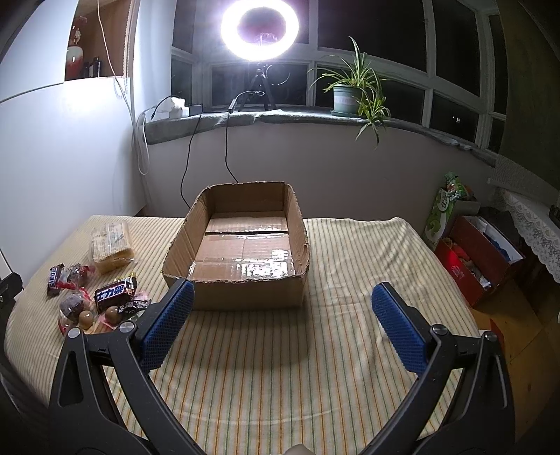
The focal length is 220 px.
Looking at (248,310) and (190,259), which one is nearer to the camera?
(248,310)

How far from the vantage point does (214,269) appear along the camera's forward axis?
11.91 inches

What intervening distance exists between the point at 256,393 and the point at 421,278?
0.288 m

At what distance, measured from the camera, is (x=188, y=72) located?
3.363ft

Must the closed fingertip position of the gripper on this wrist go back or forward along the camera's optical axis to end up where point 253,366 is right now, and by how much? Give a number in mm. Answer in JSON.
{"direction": "forward", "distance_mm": 54}

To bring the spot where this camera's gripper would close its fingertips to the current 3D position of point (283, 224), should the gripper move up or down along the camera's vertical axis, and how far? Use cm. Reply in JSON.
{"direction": "up", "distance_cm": 3.1}

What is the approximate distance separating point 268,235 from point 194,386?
274 mm

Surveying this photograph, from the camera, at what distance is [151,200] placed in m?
0.746

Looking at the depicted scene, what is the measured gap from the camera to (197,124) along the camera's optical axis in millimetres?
610

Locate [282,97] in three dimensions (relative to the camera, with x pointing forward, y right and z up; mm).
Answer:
(1256, 8, 819)

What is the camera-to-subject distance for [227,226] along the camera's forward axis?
398 millimetres

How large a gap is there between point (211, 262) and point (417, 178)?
75.4 cm

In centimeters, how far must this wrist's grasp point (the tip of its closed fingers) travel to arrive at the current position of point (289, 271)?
17.7

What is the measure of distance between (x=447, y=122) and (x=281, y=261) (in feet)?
5.729

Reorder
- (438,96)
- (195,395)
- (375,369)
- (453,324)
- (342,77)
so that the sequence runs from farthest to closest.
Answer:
(438,96)
(342,77)
(453,324)
(375,369)
(195,395)

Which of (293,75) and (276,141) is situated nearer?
(276,141)

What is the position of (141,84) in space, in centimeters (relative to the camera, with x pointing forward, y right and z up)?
(56.6, -53.2, 51.9)

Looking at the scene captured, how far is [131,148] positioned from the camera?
617 mm

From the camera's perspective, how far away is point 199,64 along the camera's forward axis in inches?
41.02

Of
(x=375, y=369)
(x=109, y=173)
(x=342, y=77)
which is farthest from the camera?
(x=342, y=77)

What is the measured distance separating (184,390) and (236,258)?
213mm

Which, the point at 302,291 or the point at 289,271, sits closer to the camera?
the point at 302,291

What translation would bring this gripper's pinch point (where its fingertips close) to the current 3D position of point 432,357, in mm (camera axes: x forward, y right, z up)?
(-83, 48, -8)

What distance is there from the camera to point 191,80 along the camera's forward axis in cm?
107.7

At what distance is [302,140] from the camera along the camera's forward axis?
639 millimetres

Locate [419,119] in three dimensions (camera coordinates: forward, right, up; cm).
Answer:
(123.0, 102.3, 75.9)

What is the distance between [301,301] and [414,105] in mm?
1628
